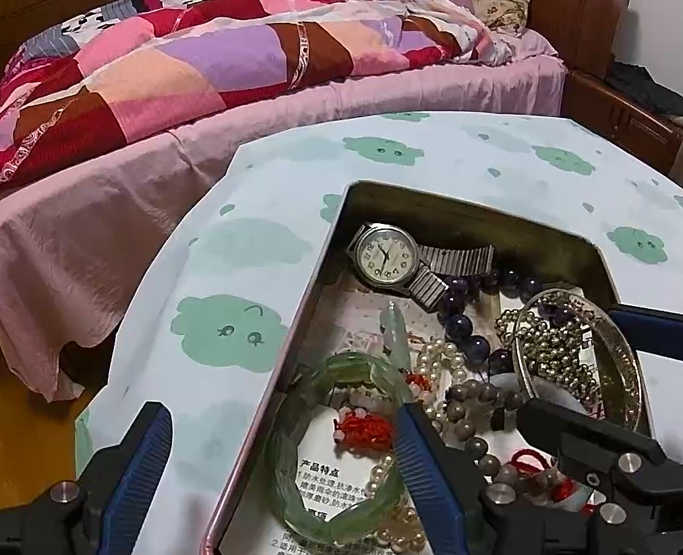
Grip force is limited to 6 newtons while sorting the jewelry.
Question: Estimate the distance from the camera to point (437, 387). (in millimeters) Digits only.
Answer: 178

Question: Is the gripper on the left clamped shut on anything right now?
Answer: No, its jaws are spread wide open.

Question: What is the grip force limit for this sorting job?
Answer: 6 newtons

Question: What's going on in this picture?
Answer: Robot gripper jaws reach over an open metal tin of beads, bangles and a watch on a cloth-covered table beside a bed.

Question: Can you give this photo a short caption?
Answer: Robot grippers over a jewelry tin

